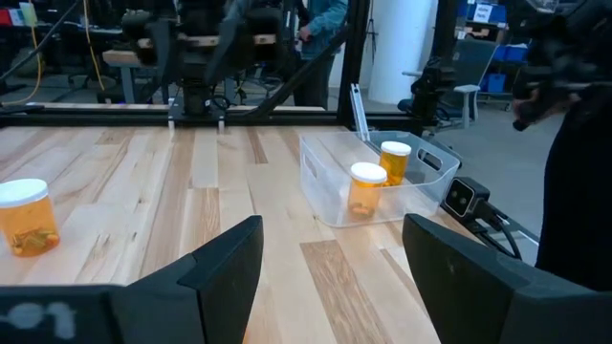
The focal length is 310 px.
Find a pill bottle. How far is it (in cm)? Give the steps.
Position in the image: (29, 227)
Edges: (17, 180), (34, 255)
Apparent span = √((34 - 17)² + (255 - 180)²) = 77 px
True span ≈ 7.7 cm
Depth = focal length · true span / apparent span = 310 · 7.7 / 77 = 31.0 cm
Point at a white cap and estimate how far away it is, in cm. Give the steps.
Position in the image: (368, 172)
Edges: (351, 172), (385, 172)
Apparent span = 385 - 351 = 34 px
True span ≈ 4.5 cm
Depth = focal length · true span / apparent span = 310 · 4.5 / 34 = 41.0 cm
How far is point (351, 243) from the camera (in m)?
0.376
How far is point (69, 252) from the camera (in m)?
0.319
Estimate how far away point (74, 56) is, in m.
3.328
